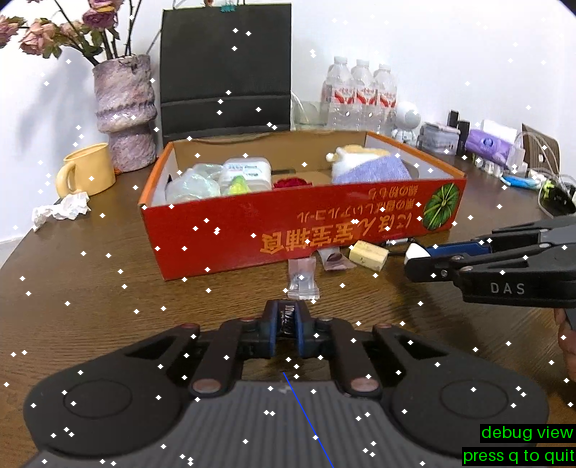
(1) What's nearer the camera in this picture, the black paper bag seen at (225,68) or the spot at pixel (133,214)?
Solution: spot at pixel (133,214)
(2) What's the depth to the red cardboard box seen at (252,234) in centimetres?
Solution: 20.5
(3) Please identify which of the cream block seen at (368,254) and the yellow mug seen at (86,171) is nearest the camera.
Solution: cream block
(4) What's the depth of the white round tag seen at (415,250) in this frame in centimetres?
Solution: 20.3
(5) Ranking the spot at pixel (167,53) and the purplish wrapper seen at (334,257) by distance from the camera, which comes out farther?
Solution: spot at pixel (167,53)
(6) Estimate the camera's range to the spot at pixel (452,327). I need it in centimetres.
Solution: 16.9
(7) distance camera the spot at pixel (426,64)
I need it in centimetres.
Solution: 57.8
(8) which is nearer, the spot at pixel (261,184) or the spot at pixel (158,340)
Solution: spot at pixel (158,340)
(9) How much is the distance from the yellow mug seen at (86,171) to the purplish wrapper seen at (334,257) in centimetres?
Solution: 41.8
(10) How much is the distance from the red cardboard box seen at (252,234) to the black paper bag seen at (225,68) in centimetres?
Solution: 38.4
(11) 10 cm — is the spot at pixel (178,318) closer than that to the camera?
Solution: No
